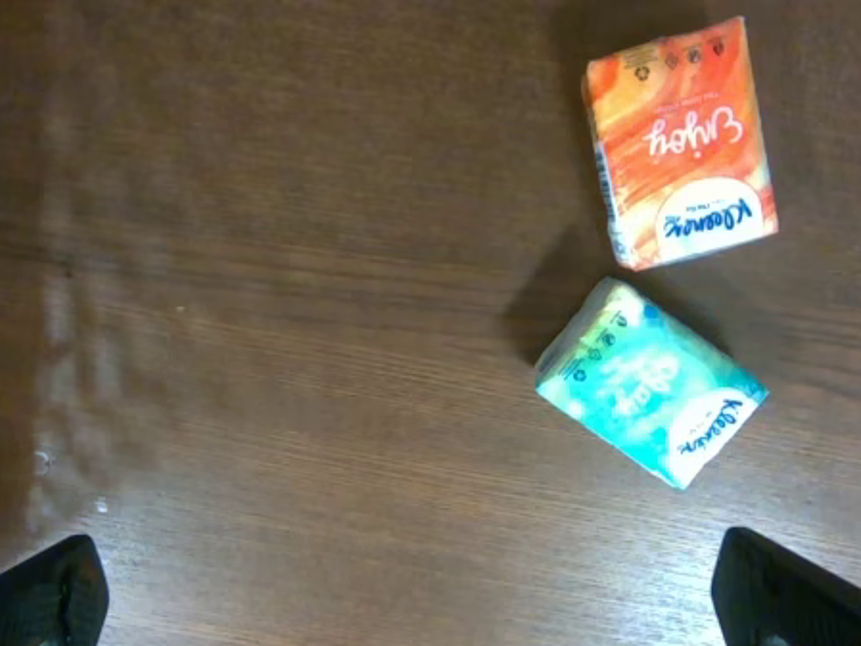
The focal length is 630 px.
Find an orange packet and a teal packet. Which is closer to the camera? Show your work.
Orange packet: at (670, 96), depth ~ 21.0 cm
Teal packet: at (631, 374), depth ~ 23.5 cm
Comparison: 21.0 < 23.5
Answer: orange packet
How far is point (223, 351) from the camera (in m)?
0.276
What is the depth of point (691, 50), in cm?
20.7
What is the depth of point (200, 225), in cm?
26.3
